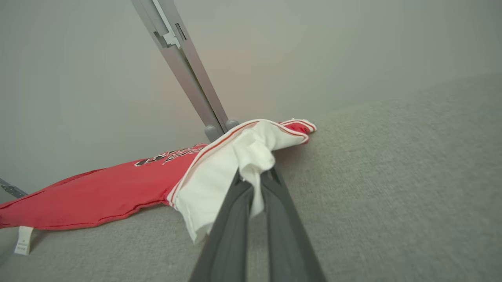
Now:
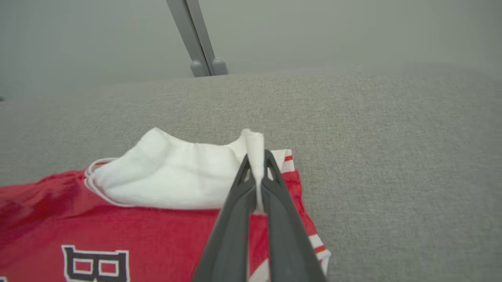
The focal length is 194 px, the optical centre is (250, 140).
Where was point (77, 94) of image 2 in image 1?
hidden
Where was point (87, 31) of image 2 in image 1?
[106, 117]
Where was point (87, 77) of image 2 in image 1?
[107, 160]
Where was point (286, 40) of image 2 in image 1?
[300, 90]
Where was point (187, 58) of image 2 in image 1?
[200, 125]
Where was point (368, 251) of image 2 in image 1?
out of view
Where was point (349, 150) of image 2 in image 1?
[464, 214]
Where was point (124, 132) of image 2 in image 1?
[142, 231]
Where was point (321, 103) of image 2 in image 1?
[386, 151]
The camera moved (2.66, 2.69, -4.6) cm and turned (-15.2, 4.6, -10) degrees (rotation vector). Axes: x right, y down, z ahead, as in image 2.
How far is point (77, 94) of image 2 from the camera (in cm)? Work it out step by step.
Match in image 1: hidden, so can't triangulate
Depth ~ 31.9 cm
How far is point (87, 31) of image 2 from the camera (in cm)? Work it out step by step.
Match in image 1: (106, 117)
Lens distortion: too large to triangulate
Depth ~ 52.4 cm
